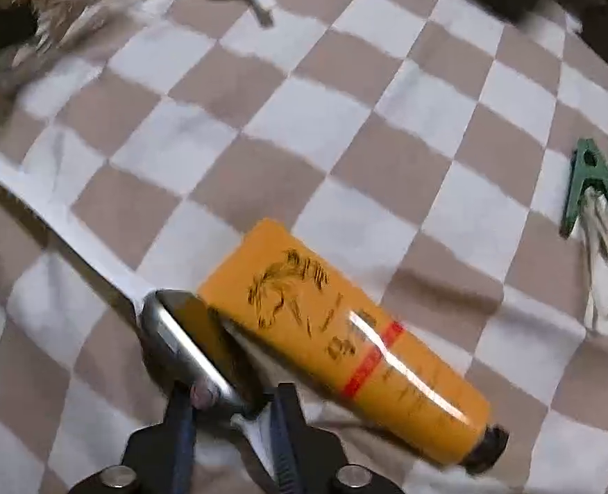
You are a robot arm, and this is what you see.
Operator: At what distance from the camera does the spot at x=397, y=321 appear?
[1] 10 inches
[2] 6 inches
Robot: [2]
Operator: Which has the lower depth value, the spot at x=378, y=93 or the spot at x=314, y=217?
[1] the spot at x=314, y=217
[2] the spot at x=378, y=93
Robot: [1]
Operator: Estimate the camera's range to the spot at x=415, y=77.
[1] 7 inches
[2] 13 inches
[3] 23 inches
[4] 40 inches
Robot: [1]
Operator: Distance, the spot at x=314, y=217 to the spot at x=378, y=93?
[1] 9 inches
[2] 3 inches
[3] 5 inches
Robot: [2]
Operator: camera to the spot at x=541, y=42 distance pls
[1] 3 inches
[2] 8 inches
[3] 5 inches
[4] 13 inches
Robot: [2]
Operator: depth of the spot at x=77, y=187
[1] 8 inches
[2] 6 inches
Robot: [2]
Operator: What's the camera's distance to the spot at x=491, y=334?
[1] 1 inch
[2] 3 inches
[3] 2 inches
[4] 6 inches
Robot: [4]
